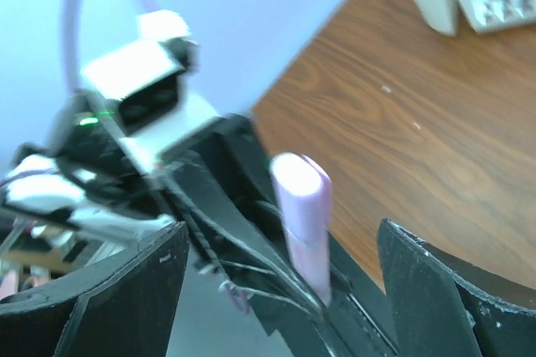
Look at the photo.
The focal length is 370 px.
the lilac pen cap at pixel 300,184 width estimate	0.9 in
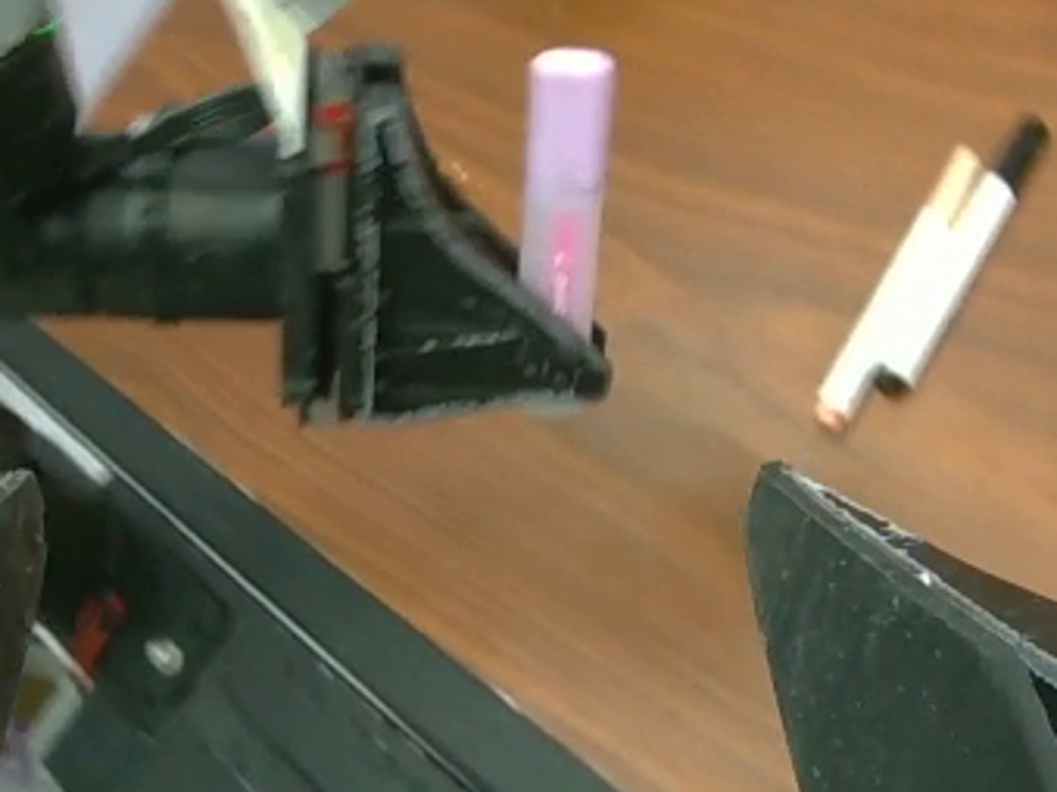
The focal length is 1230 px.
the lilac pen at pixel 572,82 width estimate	0.9 in
